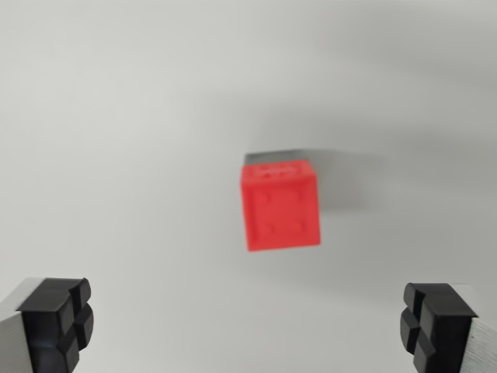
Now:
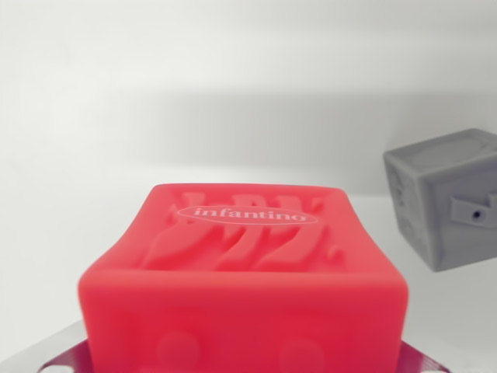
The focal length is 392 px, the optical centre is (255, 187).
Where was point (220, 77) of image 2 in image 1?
[149, 87]
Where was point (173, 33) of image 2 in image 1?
[123, 54]
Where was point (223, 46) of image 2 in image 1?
[153, 68]
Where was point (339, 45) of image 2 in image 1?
[225, 82]
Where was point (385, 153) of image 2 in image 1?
[246, 154]
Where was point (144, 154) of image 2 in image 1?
[92, 126]
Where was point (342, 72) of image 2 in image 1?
[225, 99]
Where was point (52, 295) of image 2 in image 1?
[10, 211]
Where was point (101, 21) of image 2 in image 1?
[79, 38]
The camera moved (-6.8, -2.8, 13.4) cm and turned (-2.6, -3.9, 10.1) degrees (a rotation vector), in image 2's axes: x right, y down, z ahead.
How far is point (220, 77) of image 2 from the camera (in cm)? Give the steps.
Match in image 1: (149, 87)
Lens distortion: small
Corrected for the turn = (149, 87) rotated by (2.6, 3.9, -10.1) degrees = (159, 88)
Shift in x = 159 - 220 = -61 px
Pixels from centre = 159 - 255 = -96 px
Depth = (focal length * move right - pixels from centre * move ahead) / shift = (392 * (-6.8) - (-96) * 13.4) / (-61) = (-2665.6 - (-1286.4)) / (-61) = -1379.2 / (-61) = 22.6 cm
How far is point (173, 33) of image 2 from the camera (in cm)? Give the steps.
Match in image 1: (123, 54)
Lens distortion: small
Corrected for the turn = (123, 54) rotated by (2.6, 3.9, -10.1) degrees = (128, 60)
Shift in x = 128 - 173 = -45 px
Pixels from centre = 128 - 255 = -127 px
Depth = (focal length * move right - pixels from centre * move ahead) / shift = (392 * (-6.8) - (-127) * 13.4) / (-45) = (-2665.6 - (-1701.8)) / (-45) = -963.8 / (-45) = 21.4 cm
